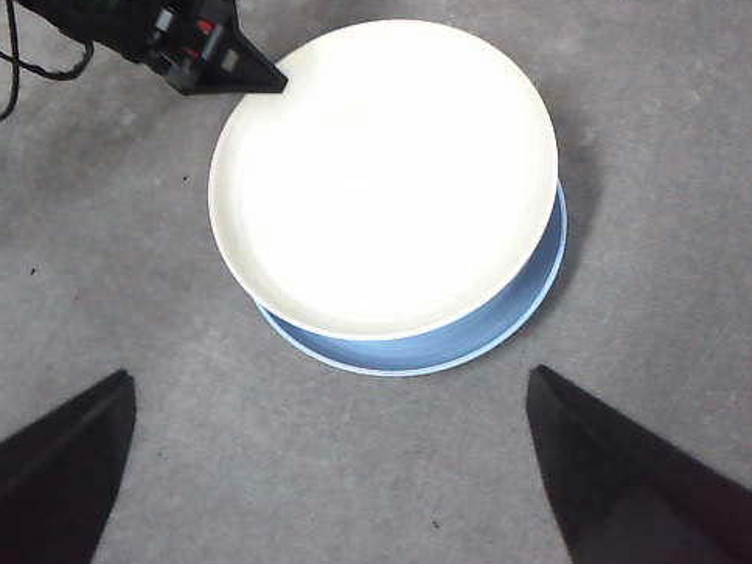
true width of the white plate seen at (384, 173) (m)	0.20
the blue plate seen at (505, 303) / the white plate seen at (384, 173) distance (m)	0.10
